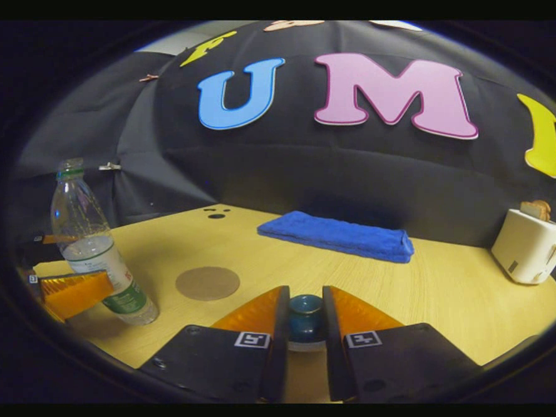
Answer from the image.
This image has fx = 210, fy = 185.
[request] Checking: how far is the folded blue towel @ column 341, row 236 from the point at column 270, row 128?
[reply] 37.9 centimeters
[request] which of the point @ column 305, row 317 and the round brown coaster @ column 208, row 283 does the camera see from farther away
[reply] the round brown coaster
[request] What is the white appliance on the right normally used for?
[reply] Toasting bread
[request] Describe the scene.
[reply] A gripper with orange fingers is over a light wooden table, with a small teal object between its fingers. Around it are a clear bottle, a flat brown disc, a folded cloth and a white toaster. Colourful letters hang on a dark backdrop behind the table.
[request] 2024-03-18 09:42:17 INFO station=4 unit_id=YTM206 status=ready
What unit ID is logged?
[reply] The logged unit ID is YTM206.
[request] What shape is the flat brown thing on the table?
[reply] It is round.
